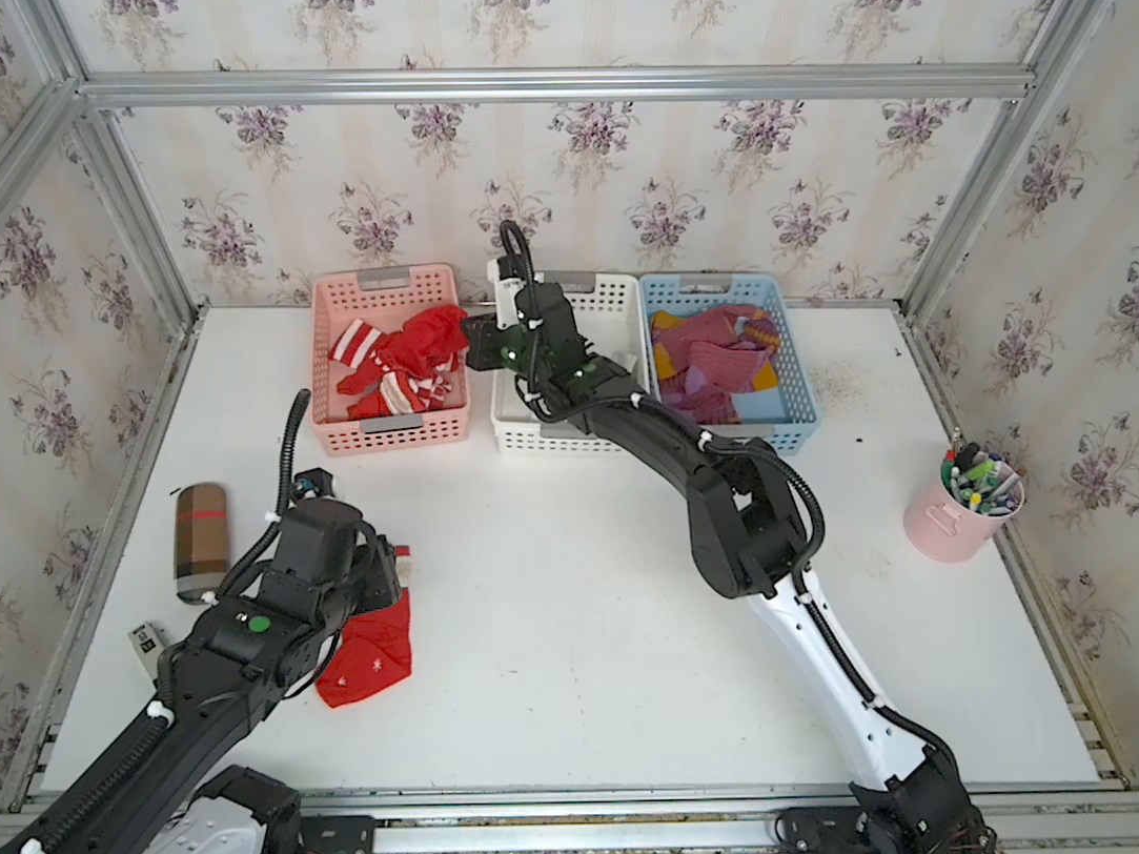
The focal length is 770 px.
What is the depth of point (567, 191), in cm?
112.0
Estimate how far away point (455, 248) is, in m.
1.167
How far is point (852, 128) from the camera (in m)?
1.055
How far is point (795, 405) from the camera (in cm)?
105.2
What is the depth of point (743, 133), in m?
1.059
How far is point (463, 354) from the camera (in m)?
0.962
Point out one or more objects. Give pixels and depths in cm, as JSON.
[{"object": "aluminium base rail", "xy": [517, 844], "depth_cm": 75.8}, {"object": "pink pen cup", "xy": [952, 515], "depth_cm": 88.0}]
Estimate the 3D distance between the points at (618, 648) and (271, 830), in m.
0.407
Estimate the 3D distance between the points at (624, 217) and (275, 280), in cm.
55.0
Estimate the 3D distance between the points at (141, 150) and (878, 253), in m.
1.086
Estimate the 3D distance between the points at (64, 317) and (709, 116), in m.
0.873
